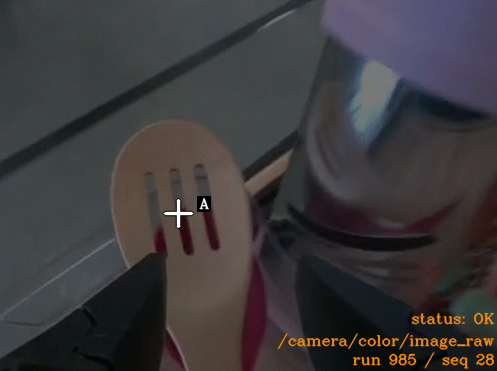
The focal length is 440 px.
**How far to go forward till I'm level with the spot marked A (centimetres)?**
8.6 centimeters

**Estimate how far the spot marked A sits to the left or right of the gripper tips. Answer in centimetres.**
1.7 centimeters left

